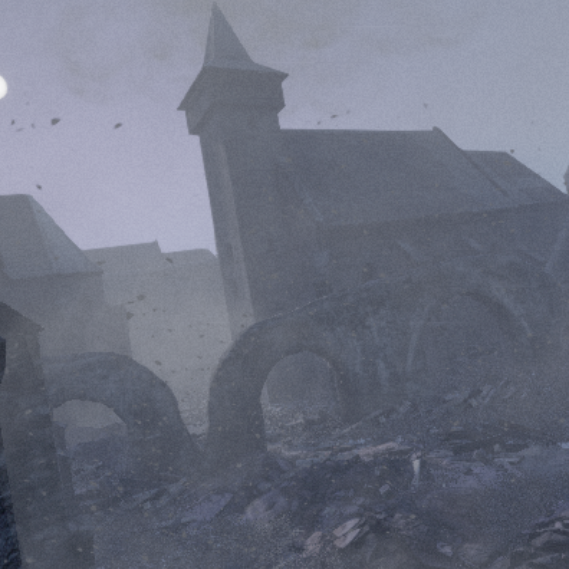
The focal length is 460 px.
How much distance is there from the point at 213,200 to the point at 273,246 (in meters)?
4.35

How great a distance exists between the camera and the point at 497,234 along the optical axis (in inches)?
964

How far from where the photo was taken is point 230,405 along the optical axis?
44.7 feet

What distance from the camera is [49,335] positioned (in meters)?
22.6

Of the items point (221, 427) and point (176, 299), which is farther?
point (176, 299)

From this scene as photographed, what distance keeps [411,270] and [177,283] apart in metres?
30.9

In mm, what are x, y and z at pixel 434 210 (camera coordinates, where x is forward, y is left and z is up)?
(22437, -7593, 3791)

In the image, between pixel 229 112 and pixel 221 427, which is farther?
pixel 229 112

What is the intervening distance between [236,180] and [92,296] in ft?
32.8

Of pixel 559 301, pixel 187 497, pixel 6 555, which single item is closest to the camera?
pixel 6 555

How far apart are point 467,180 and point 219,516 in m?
22.1

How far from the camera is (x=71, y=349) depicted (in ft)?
72.1

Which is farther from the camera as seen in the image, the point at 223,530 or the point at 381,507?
the point at 223,530

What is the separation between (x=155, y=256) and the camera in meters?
56.5

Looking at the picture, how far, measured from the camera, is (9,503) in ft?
8.09

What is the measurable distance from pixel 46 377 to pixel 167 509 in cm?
478

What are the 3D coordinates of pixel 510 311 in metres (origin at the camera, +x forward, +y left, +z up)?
(17.80, -8.94, -0.98)

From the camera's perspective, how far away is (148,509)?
38.0 feet

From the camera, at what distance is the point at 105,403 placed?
1353 cm

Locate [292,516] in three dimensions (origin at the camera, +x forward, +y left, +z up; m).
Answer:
(10.30, -0.21, -4.81)

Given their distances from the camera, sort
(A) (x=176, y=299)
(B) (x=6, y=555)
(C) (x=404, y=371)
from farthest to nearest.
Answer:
(A) (x=176, y=299) → (C) (x=404, y=371) → (B) (x=6, y=555)

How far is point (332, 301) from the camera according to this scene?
15.1 m

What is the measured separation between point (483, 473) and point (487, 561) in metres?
3.47
